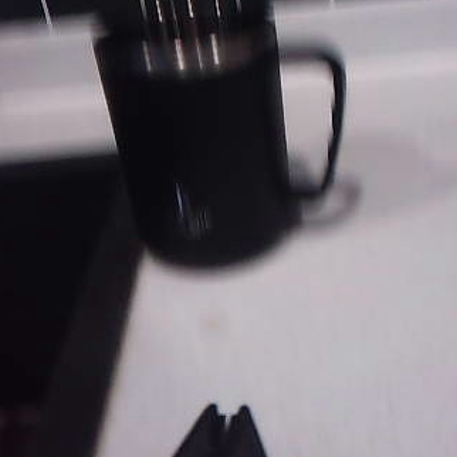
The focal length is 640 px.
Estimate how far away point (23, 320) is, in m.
0.298
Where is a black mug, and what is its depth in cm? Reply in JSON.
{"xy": [190, 77], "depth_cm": 26.7}
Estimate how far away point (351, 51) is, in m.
0.540
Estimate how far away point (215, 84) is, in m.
0.272
